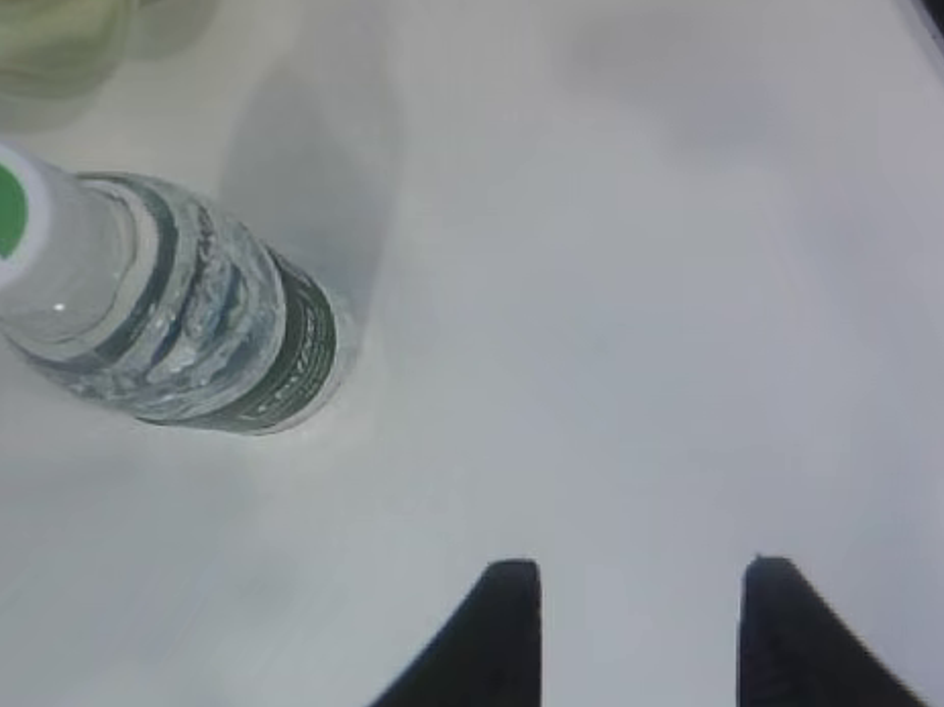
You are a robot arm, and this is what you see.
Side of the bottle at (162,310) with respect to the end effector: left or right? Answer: left
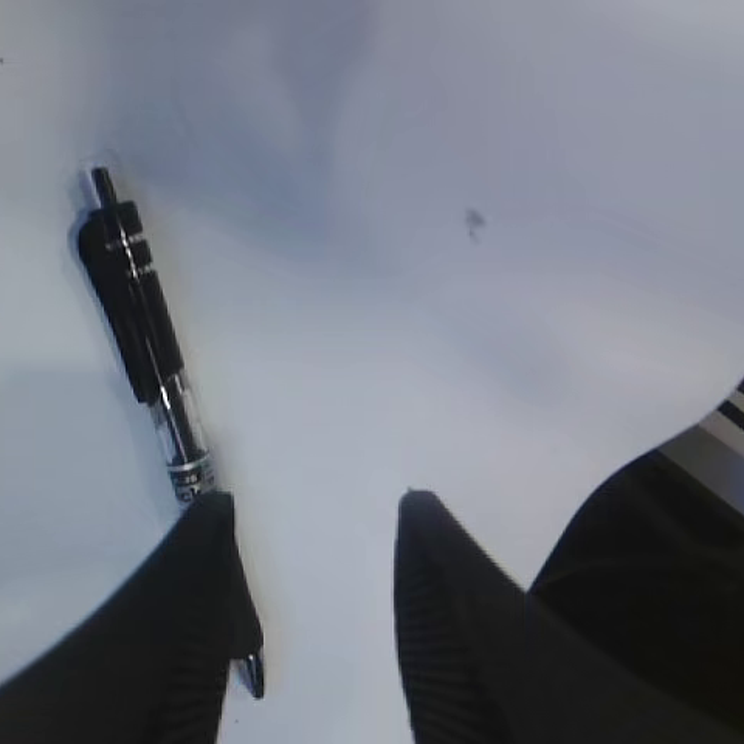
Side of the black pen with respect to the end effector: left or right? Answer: left
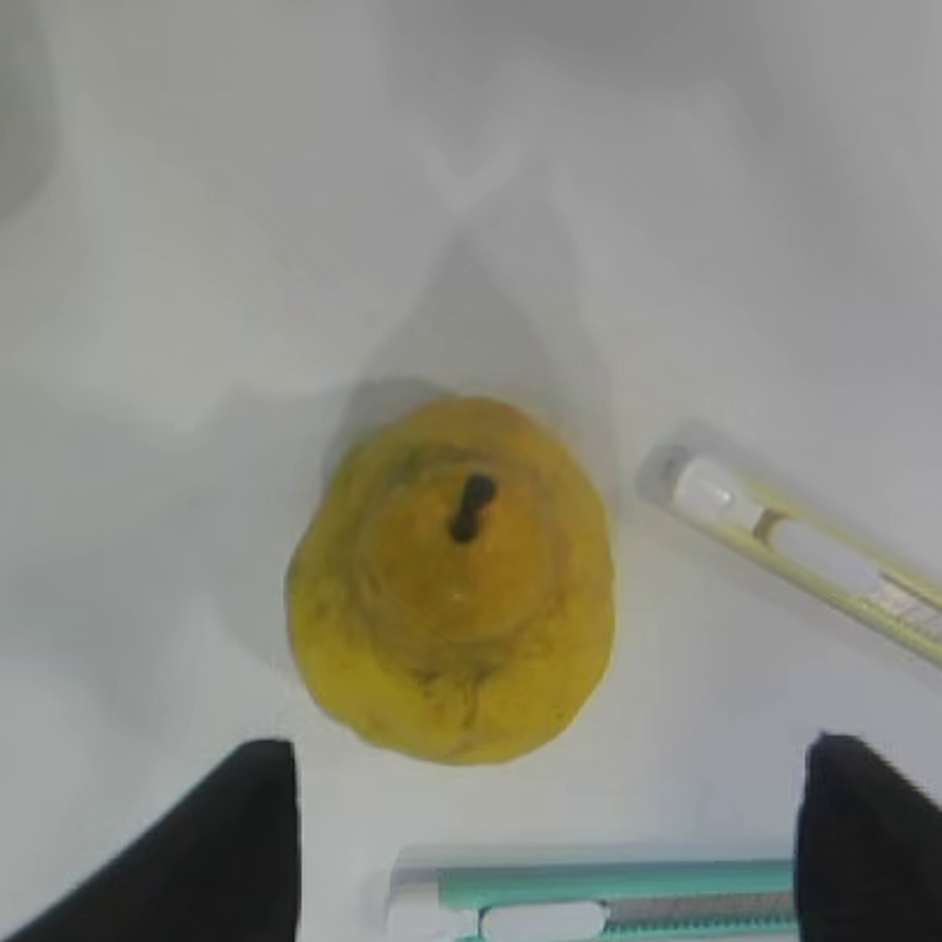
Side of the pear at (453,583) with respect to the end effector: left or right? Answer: left
